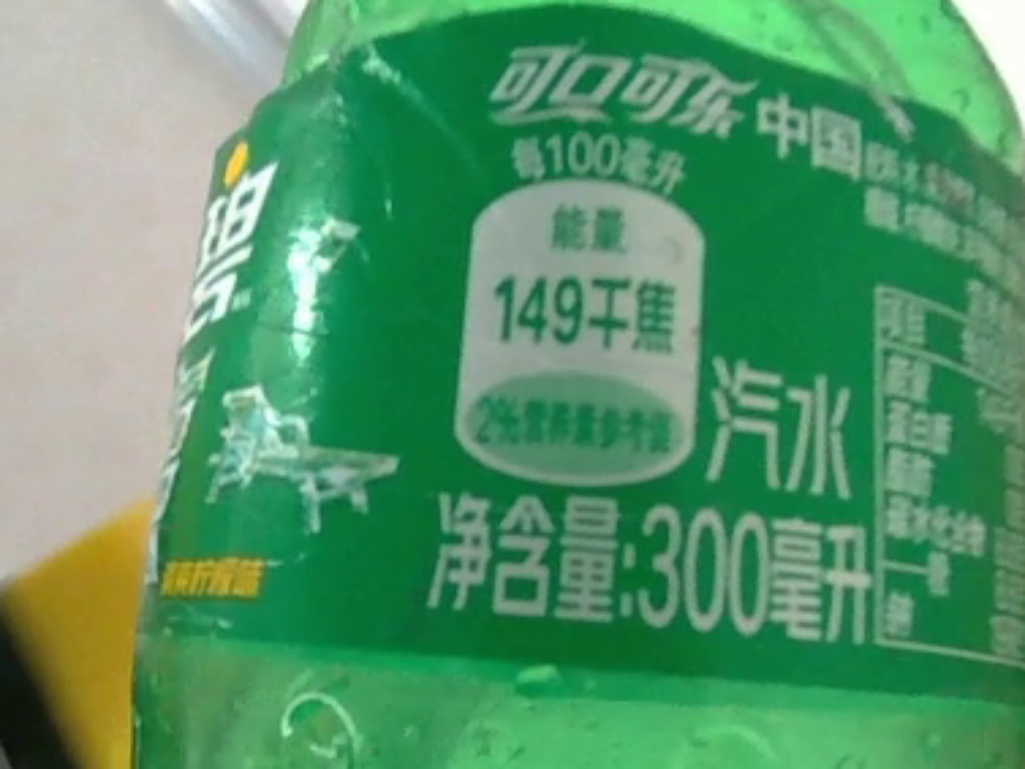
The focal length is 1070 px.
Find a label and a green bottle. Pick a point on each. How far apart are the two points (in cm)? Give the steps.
Label: pixel (610, 351), depth ~ 5.3 cm
Green bottle: pixel (588, 650), depth ~ 5.1 cm
Difference in the image plane ~ 1.5 cm
Depth difference = 5.3 - 5.1 = 0.2 cm
Total distance = sqrt(difference in the image plane**2 + depth difference**2) = sqrt(1.5**2 + 0.2**2) = 1.5 cm
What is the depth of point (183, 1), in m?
0.696
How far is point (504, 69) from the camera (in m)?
0.055
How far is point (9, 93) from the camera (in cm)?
63.1
